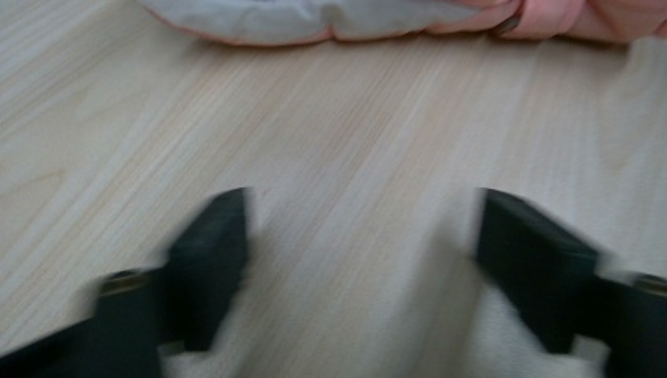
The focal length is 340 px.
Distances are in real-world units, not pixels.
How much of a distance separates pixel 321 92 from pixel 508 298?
97 millimetres

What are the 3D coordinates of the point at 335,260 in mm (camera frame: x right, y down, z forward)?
(1, 22, 106)

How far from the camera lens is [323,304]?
10.1 cm

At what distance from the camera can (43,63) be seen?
14.0 cm

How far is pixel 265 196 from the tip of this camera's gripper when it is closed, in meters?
0.033

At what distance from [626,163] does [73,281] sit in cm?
19.0

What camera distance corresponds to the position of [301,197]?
0.115 m

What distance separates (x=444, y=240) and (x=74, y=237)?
11.8 cm

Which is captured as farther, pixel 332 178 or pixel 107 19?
pixel 107 19

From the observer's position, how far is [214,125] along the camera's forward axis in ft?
0.419

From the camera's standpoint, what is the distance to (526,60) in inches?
5.70

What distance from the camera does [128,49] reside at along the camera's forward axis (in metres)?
0.144

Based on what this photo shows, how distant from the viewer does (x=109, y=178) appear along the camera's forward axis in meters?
0.117

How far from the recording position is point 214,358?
0.308 ft

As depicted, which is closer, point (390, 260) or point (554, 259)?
point (554, 259)

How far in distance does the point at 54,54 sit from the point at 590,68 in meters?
0.226

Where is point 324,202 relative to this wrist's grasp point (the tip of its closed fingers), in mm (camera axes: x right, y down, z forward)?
(-13, -3, 1)

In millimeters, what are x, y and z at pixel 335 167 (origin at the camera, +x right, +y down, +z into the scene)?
(1, -8, 120)

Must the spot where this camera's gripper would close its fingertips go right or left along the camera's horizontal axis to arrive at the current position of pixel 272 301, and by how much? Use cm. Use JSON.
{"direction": "left", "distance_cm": 2.8}

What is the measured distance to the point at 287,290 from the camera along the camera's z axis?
10.2 cm

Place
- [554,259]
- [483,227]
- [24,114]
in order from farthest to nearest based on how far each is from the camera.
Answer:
[24,114], [483,227], [554,259]

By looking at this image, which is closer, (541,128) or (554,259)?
(554,259)

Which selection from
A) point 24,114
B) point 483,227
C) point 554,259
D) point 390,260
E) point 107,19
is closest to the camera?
point 554,259

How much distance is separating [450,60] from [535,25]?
3.3cm

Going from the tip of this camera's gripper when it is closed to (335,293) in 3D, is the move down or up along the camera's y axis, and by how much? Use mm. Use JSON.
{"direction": "down", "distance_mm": 24}

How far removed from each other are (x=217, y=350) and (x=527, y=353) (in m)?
0.087

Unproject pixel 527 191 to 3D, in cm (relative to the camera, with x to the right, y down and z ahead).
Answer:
(6.7, 0.1, 11.8)
